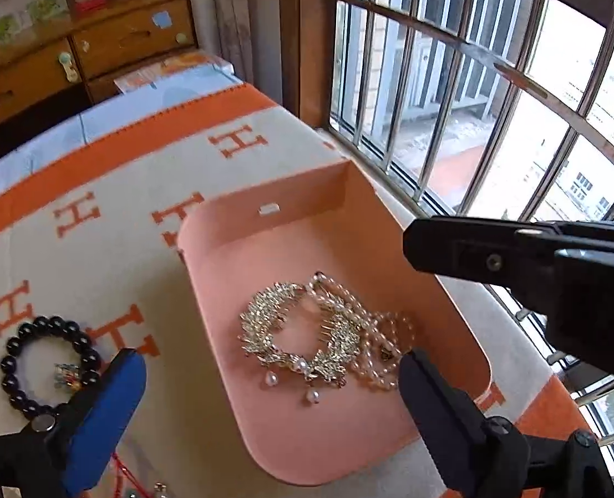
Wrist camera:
[request] How far is the surface at <33, 352> located from the surface at <277, 158> (centimetres)? No need to be exact. Leave out the unit.
[reply] 27
[request] Of the surface at <62, 340> and the surface at <450, 65>, which lies nearer to the camera?
[reply] surface at <62, 340>
[request] The surface at <200, 277> closer than the surface at <277, 158>?
[reply] Yes
[request] Give the depth of the surface at <33, 352> relative to the camera. (in centimetres) No need to be exact. Leave out the unit.
[reply] 18
[request] How far into the scene is the surface at <76, 275>, counting from the camera (centimetres)? No need to be exact. Leave out the unit.
[reply] 23
[request] Check whether the distance from the camera to the surface at <268, 220> is below 40 cm.
[reply] Yes
